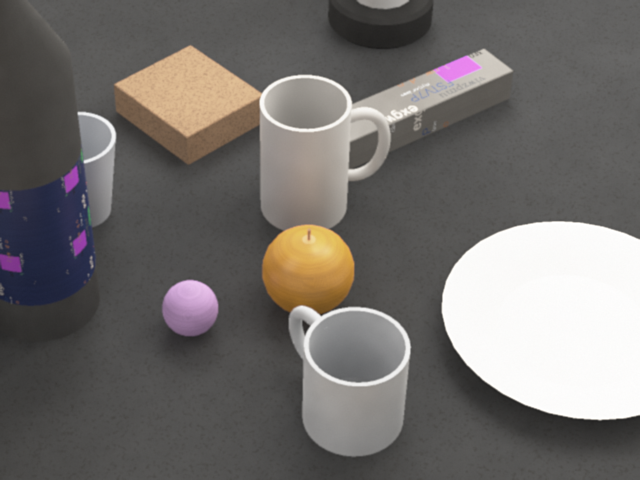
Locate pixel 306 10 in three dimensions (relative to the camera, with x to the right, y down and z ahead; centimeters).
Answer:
(-1.4, -23.2, 141.2)

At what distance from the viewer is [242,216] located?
46.67 inches

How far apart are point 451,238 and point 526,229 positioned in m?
0.06

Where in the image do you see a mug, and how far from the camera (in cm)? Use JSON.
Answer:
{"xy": [354, 359], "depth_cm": 103.8}

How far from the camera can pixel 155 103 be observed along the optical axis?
4.081 ft

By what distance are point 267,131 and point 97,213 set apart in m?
0.16

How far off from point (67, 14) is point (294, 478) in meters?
0.62

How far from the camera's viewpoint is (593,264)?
1.14 metres

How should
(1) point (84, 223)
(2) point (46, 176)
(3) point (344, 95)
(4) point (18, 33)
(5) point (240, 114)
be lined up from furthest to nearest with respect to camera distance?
(5) point (240, 114)
(3) point (344, 95)
(1) point (84, 223)
(2) point (46, 176)
(4) point (18, 33)

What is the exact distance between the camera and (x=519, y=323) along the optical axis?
43.16 inches

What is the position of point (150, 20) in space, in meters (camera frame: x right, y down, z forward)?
(-0.169, -0.219, 1.393)

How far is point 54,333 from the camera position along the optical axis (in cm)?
107.3

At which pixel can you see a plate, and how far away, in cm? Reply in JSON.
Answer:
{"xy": [552, 317], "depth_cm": 110.2}

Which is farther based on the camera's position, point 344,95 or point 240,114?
point 240,114

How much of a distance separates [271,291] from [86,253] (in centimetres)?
14.4

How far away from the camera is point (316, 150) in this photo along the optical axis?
1.11 meters

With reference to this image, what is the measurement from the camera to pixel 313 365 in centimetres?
96.2

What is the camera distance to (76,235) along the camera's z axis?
1028mm

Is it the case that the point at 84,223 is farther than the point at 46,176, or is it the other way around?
the point at 84,223
